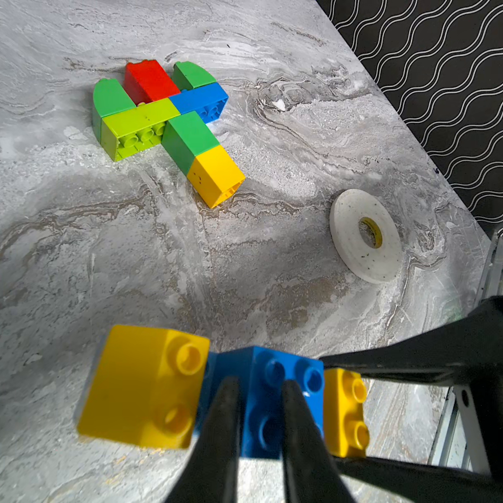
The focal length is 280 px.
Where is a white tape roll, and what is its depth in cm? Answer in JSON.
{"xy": [366, 234], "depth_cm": 37.4}
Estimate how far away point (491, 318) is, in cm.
11.5
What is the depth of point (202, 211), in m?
0.266
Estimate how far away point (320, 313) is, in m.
0.292
